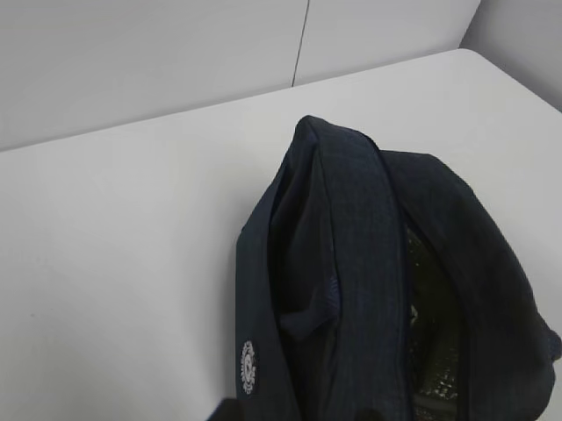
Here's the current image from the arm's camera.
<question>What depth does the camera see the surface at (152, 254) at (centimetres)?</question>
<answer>The depth is 42.9 centimetres.</answer>
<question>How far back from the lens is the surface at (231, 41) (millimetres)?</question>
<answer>539 millimetres, roughly.</answer>
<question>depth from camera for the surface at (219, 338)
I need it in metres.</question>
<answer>It's roughly 0.395 metres from the lens.</answer>
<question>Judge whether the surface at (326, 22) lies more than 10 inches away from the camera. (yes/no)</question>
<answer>yes</answer>
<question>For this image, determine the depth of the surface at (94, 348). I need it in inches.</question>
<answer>That's 15.0 inches.</answer>
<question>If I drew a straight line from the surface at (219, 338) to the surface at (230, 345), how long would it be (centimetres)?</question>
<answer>About 1.2 centimetres.</answer>
